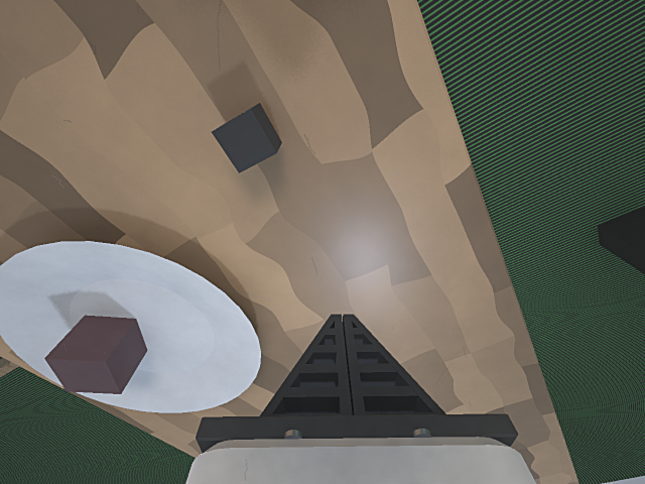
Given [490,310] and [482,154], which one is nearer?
[490,310]

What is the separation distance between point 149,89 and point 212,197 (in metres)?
0.077

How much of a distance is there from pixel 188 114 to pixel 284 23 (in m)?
0.082

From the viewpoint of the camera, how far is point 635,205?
1.259m

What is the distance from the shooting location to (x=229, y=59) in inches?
6.78

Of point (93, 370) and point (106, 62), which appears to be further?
point (93, 370)

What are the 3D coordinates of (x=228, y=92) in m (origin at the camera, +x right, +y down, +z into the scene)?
(-0.060, -0.095, 0.181)

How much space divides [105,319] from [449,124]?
1.137 ft

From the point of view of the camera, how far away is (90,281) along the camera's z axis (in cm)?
25.8

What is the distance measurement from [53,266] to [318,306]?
22.7 cm

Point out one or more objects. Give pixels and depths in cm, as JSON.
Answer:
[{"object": "cube", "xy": [248, 138], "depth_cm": 17.0}, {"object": "plate", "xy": [145, 289], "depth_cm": 26.4}, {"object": "block", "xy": [98, 355], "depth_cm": 24.7}]

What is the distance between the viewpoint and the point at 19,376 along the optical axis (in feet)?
6.334

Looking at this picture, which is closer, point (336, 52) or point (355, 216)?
point (336, 52)

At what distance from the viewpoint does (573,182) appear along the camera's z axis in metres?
1.202

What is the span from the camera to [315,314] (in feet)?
0.942

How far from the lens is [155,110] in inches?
7.36

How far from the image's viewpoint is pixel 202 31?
0.541ft

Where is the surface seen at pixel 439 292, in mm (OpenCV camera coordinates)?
(112, 48, 272)
